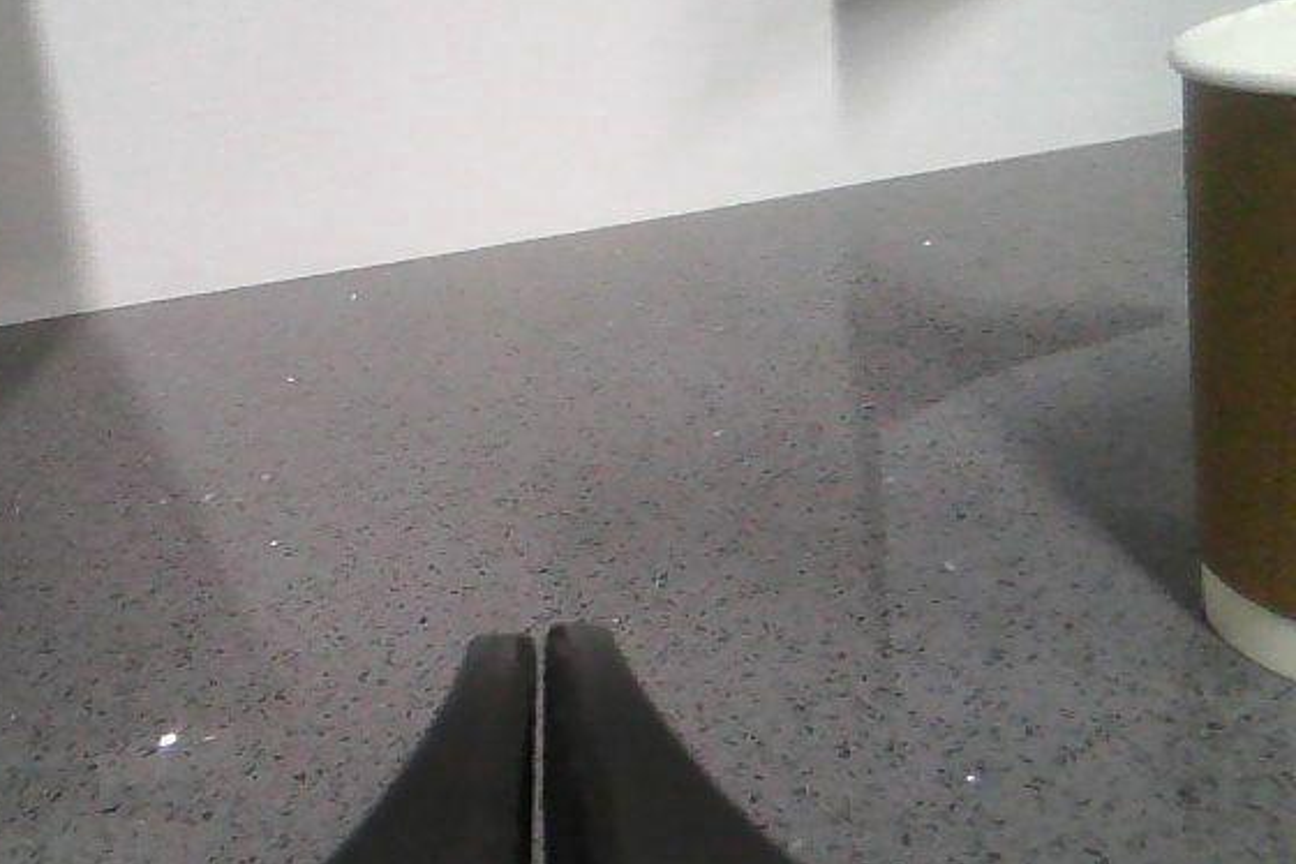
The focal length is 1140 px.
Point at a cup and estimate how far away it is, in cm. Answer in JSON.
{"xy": [1246, 349], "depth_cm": 22.8}
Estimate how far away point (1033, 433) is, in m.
0.348
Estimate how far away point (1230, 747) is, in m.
0.226
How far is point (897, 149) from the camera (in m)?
0.631
